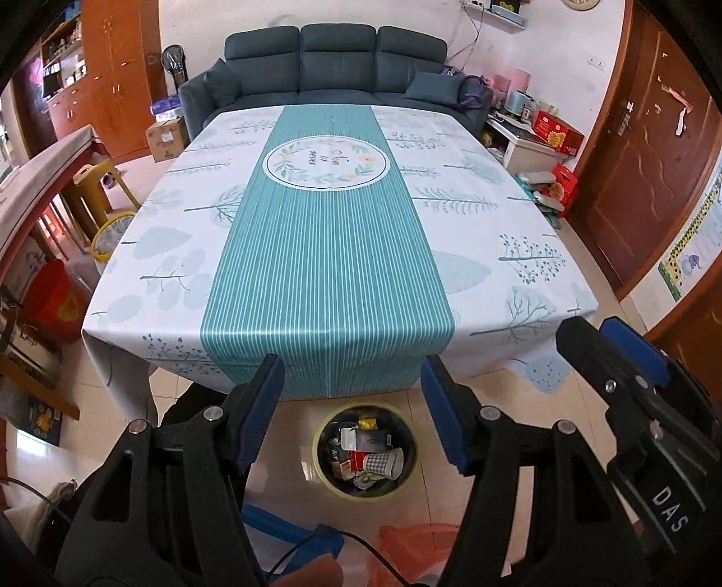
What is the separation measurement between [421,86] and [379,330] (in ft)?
7.503

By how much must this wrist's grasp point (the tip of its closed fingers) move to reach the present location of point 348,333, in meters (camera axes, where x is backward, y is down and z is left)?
(-0.131, 0.009, 0.006)

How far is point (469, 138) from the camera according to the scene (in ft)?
2.025

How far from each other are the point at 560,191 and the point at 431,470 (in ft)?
7.566

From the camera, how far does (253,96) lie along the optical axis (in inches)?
68.93

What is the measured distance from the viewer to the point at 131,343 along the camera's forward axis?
9.41 inches

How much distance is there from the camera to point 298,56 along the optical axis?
1.615 meters

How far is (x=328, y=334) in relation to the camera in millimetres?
260

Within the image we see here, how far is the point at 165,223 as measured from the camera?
34.7 cm

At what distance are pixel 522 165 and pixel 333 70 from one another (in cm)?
168.9

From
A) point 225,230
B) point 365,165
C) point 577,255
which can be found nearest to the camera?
point 225,230

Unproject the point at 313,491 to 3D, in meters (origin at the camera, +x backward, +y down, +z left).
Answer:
(-0.734, 0.680, 0.138)

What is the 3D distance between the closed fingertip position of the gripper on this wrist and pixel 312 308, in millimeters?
153

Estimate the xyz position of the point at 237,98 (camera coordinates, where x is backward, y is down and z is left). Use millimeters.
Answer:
(-1678, -1488, 929)

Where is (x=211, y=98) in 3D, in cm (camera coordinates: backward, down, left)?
(-144.6, -134.4, 102.6)

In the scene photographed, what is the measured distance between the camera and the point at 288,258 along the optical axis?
315 millimetres

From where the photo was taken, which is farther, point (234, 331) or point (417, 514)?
point (417, 514)

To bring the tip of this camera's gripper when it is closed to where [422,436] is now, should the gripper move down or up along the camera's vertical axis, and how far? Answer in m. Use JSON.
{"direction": "down", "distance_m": 0.503}

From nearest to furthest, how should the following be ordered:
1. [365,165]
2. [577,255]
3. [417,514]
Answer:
[365,165]
[417,514]
[577,255]

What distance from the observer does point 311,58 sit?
163.3 centimetres

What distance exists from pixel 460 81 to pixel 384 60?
0.637 metres

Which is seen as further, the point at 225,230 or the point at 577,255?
the point at 577,255

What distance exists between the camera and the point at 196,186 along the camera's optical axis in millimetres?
407

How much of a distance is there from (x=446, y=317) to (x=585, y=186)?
2.592 meters

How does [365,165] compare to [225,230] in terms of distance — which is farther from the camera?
[365,165]

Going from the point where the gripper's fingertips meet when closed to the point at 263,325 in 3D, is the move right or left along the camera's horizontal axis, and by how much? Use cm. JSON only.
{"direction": "left", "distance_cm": 8.9}

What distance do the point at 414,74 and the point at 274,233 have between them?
2.300 metres
